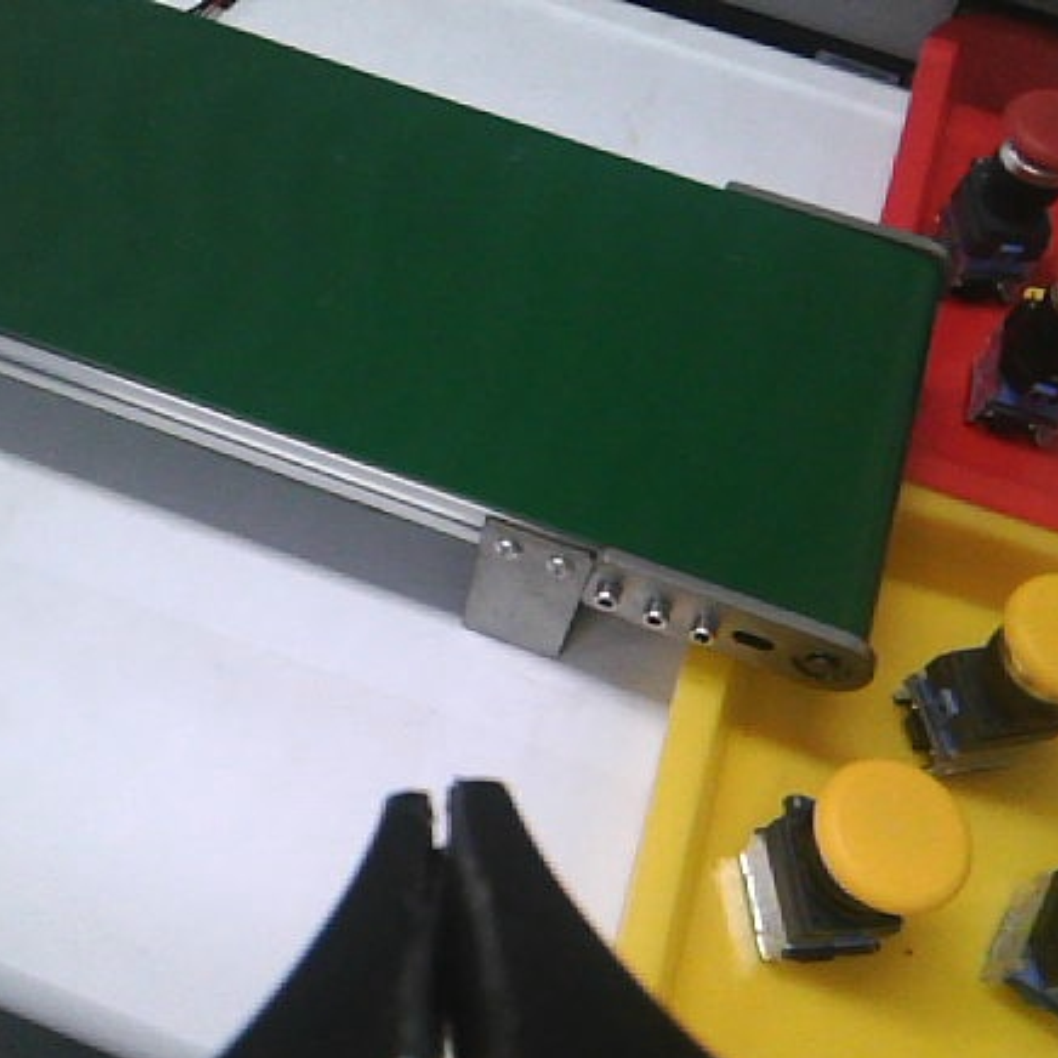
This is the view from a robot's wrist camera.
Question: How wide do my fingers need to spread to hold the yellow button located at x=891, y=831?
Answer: approx. 36 mm

